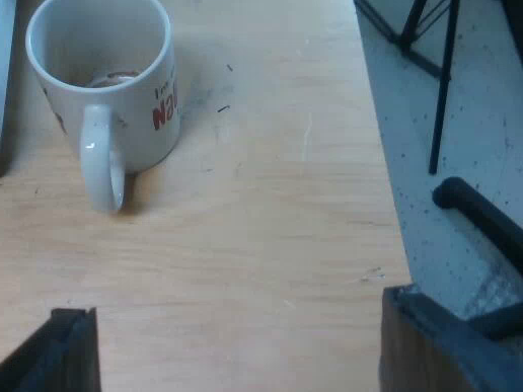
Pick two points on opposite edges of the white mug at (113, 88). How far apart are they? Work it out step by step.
Real size ≈ 7.7 cm
Opposite edges: (55, 114), (174, 62)
Apparent size = √((174 − 55)² + (114 − 62)²) = 130 px
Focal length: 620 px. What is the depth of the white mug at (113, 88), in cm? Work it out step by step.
Distance = focal length × real size / apparent size = 620 × 7.7 / 130 = 36.7 cm
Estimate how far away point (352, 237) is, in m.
0.407
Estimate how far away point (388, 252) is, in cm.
40.2
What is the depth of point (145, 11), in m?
0.379
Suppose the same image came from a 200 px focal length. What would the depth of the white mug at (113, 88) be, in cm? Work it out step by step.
Distance = focal length × real size / apparent size = 200 × 7.7 / 130 = 11.8 cm
